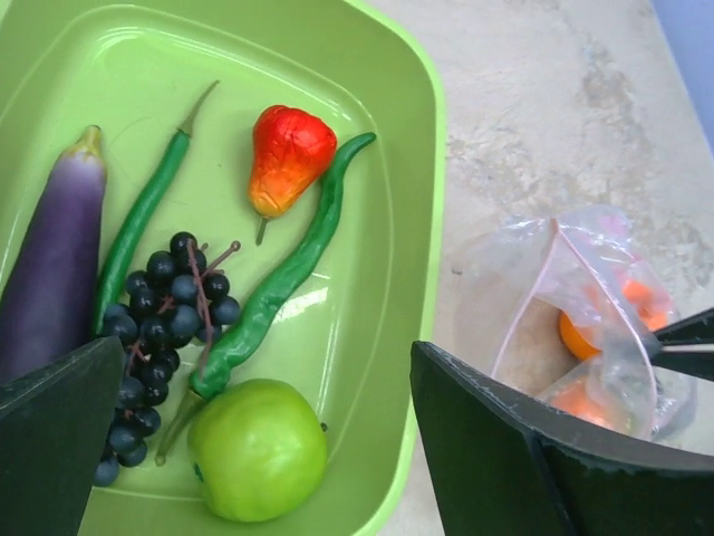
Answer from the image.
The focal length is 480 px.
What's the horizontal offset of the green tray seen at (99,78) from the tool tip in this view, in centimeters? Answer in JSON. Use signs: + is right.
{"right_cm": -12.5}

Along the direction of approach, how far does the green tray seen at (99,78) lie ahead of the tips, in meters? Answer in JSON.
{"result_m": 0.242}

